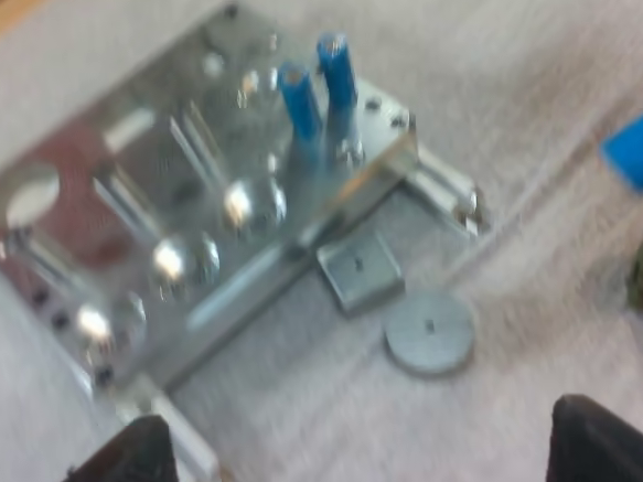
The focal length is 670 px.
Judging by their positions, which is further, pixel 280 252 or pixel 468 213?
pixel 468 213

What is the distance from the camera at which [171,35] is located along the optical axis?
568 mm

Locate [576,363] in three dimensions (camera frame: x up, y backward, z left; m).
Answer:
(-0.069, -0.376, -0.144)

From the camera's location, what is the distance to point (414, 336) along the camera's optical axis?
1.219ft

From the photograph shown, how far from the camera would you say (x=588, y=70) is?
1.551 ft

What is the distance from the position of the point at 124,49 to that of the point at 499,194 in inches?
13.26

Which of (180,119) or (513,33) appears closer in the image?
(180,119)

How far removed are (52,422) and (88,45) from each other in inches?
12.73

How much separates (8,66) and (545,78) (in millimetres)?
440

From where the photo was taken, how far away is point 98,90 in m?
0.551

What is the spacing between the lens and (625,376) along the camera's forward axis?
368 mm

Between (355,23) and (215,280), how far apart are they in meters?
0.265

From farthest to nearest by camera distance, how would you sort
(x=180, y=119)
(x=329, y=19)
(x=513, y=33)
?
(x=329, y=19) → (x=513, y=33) → (x=180, y=119)

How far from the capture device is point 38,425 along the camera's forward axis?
41.5 cm

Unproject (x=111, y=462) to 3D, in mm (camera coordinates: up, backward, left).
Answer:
(-26, -81, 25)

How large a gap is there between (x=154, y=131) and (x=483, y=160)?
0.218 metres

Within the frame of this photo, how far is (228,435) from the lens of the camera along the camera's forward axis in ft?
1.284

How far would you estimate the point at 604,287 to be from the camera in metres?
0.394

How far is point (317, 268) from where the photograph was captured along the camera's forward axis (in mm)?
433

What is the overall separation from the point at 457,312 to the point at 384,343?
0.052 meters

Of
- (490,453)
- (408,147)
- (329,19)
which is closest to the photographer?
(490,453)

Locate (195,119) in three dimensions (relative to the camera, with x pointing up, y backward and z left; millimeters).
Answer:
(70, -392, 72)
